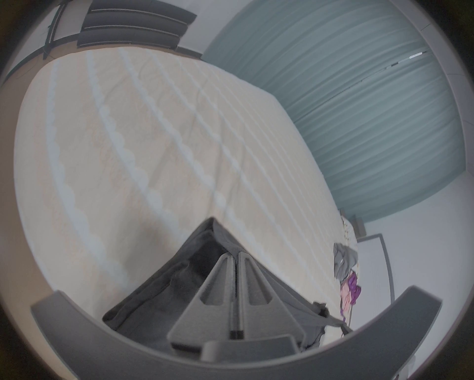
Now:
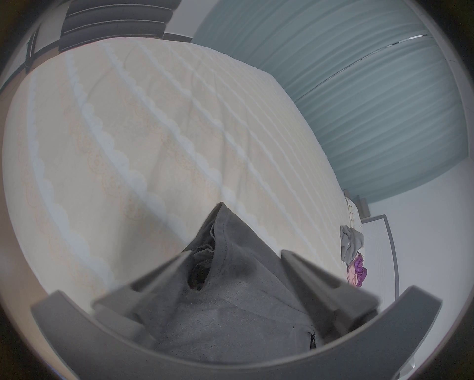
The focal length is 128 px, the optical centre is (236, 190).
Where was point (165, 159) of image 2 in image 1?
[167, 162]
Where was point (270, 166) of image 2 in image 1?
[262, 179]
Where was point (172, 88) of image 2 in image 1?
[179, 102]
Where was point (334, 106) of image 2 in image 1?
[332, 127]
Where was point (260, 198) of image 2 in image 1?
[249, 206]
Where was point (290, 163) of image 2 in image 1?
[284, 178]
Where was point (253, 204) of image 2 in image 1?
[242, 211]
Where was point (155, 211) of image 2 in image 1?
[152, 204]
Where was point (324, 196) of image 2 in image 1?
[317, 213]
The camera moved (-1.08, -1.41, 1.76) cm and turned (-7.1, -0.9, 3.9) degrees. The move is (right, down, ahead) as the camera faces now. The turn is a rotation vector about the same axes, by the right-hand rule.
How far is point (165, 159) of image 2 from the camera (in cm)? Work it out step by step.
In image 1: (167, 162)
Lens distortion: too large to triangulate
Estimated depth ~ 12.9 cm
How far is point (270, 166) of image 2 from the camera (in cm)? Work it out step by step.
In image 1: (262, 179)
Lens distortion: small
Corrected for the turn = (262, 179) rotated by (7.1, 0.9, -3.9) degrees = (263, 161)
Parallax in x = 263 - 270 = -7 px, too small to triangulate
Estimated depth ~ 26.5 cm
